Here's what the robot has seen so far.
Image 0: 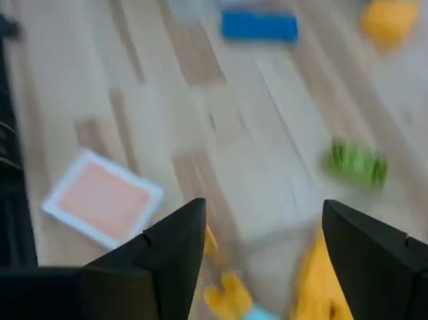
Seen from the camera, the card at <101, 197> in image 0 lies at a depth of 28 centimetres.
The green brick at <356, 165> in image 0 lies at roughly 28 centimetres from the camera.
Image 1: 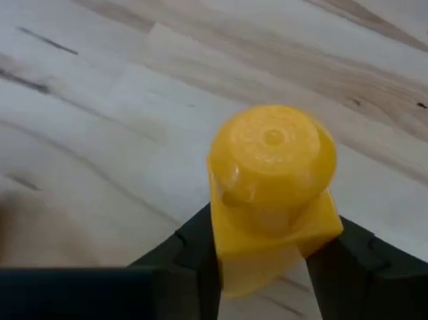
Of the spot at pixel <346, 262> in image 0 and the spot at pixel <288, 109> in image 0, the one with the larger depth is the spot at pixel <288, 109> in image 0.
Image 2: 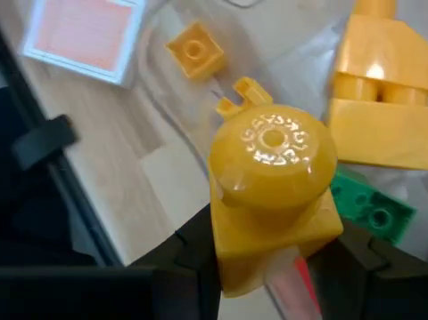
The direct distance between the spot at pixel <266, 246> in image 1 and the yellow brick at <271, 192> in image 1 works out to 2 centimetres.
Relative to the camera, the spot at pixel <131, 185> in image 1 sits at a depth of 12 centimetres.
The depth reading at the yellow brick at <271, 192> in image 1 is 6 centimetres.
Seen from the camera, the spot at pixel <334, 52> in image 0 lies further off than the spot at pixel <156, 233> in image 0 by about 29 centimetres.
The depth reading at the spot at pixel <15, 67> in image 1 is 13 centimetres.
